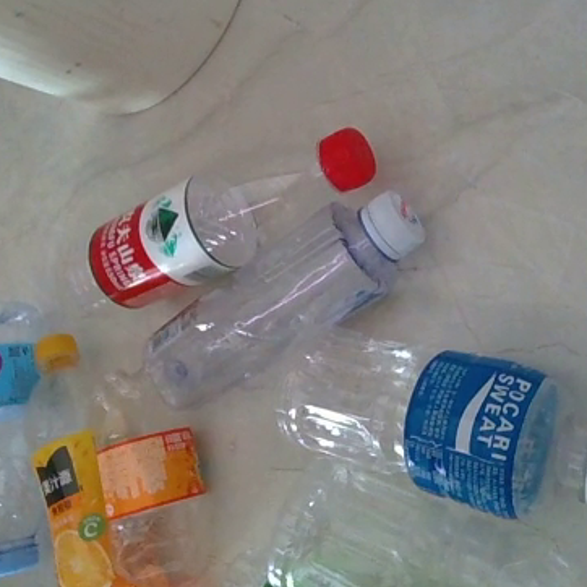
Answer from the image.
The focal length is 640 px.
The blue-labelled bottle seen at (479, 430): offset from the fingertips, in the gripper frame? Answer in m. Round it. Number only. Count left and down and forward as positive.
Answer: -0.08, 0.10, 0.12
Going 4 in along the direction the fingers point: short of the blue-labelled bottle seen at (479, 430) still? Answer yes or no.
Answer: Yes.
